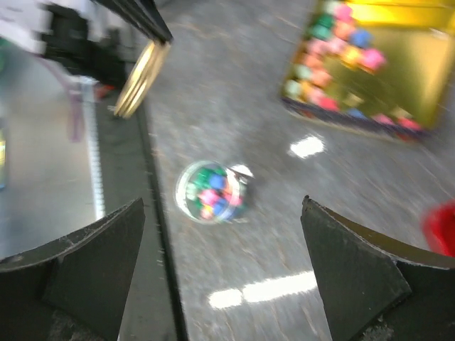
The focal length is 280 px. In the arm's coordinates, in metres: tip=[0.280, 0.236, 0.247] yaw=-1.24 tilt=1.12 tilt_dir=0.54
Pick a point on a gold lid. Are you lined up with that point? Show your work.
Gold lid: pixel (149, 64)
Spot straight below the gripper: (295, 221)
Offset right in the picture ≈ -0.071 m
Offset up in the picture ≈ 0.117 m
Picture right, in the arm's axes = (cos(yaw), sin(yaw)) = (cos(-1.24), sin(-1.24)) = (0.325, -0.946)
Picture up, in the arm's axes = (-sin(yaw), cos(yaw)) = (0.946, 0.325)
Move = offset right × picture right + offset up × picture up = -0.071 × (0.325, -0.946) + 0.117 × (0.946, 0.325) = (0.088, 0.105) m
New position = tip + move = (0.280, 0.236) + (0.088, 0.105) = (0.368, 0.341) m
Length of the move = √(0.088² + 0.105²) = 0.137 m
Lined up (within 0.02 m)? 0.137 ≥ 0.02, so no
